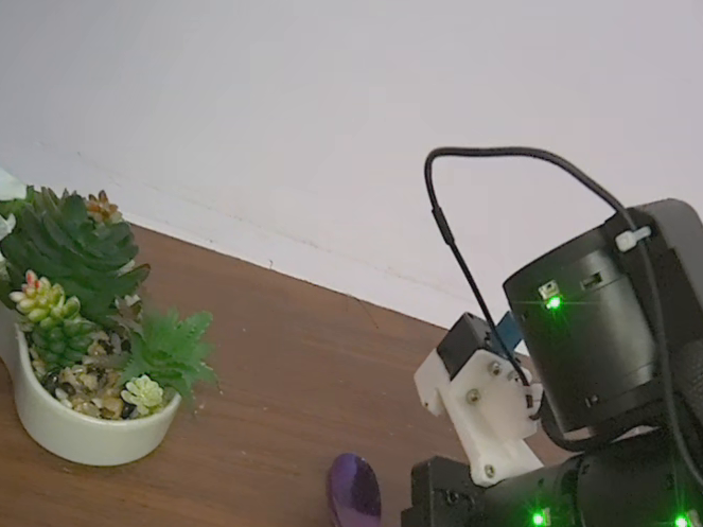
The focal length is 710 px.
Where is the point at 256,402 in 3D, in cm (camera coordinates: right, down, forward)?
(-6.2, 9.0, 47.5)

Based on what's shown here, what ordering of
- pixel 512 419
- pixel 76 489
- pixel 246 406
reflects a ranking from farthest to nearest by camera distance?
pixel 246 406 > pixel 76 489 > pixel 512 419

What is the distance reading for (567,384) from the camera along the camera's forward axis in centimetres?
24.0

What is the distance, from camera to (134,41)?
1.721ft

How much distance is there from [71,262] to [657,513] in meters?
0.294

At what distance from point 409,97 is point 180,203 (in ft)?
0.616

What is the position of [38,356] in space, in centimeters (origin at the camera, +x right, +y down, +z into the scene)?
(-15.3, 4.7, 36.7)

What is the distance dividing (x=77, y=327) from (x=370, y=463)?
0.680ft

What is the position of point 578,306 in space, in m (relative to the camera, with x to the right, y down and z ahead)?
(0.077, 0.015, 0.236)

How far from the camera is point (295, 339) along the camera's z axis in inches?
21.62

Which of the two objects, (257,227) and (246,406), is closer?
(246,406)

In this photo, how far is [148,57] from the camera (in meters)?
0.529

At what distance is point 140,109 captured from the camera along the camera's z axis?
0.545 metres

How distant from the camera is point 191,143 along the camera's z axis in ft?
1.834

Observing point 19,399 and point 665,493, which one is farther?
point 19,399

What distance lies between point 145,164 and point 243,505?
26.4 cm

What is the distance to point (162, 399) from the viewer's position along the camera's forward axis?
373 mm

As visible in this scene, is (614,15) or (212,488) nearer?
(212,488)

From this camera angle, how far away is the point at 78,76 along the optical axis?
53.0 cm

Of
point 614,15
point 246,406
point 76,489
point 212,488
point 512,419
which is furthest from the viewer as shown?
point 614,15

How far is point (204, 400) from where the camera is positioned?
457mm

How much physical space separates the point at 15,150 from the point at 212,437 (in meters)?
0.249

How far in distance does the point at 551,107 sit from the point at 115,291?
0.358 m
